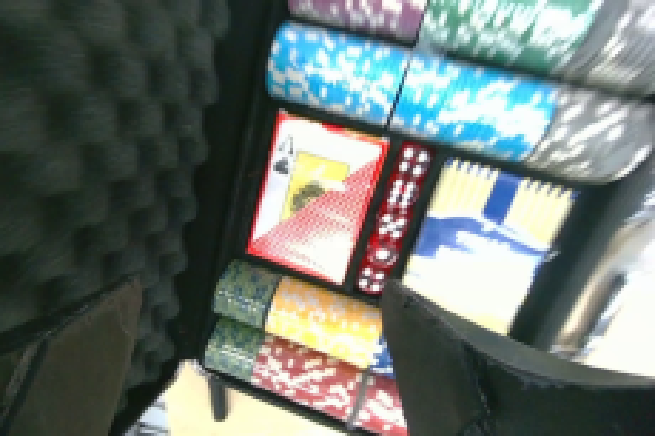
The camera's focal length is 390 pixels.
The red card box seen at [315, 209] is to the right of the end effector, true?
Yes.
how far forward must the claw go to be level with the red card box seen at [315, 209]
3.2 in.
